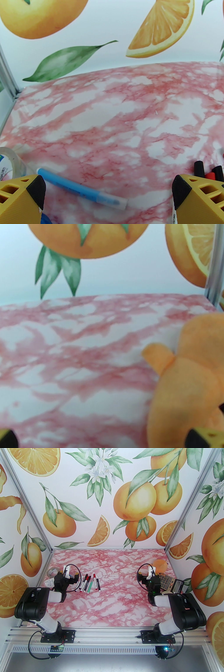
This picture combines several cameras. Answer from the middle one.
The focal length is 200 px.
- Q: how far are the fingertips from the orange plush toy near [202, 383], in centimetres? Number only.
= 11.7
